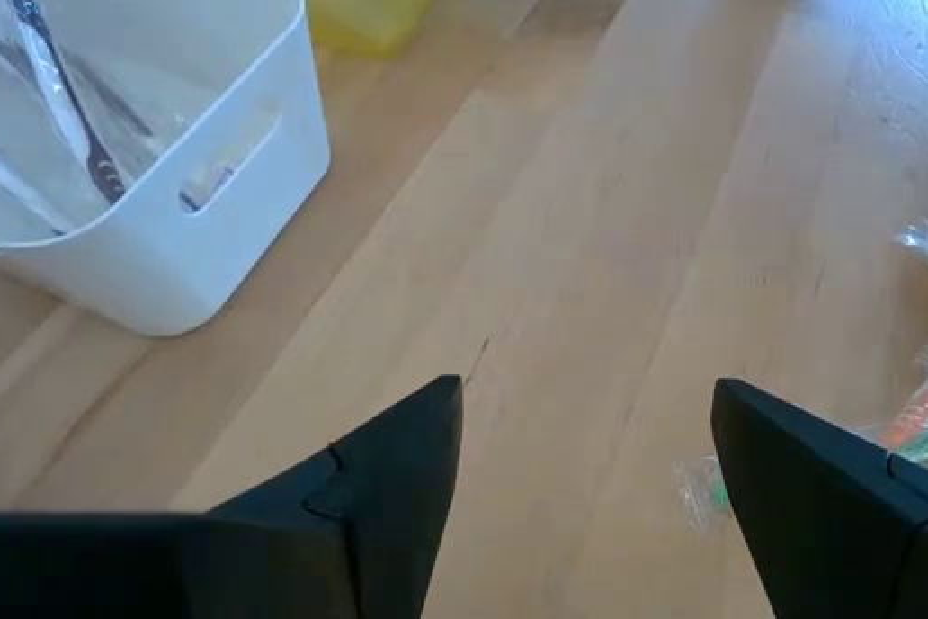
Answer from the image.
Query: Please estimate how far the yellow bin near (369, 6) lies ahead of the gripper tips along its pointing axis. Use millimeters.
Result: 241 mm.
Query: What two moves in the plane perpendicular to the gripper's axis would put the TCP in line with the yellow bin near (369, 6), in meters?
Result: Left: 0.096 m, up: 0.097 m.
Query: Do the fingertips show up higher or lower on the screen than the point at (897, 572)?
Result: Higher.
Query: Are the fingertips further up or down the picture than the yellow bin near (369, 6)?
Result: Down.
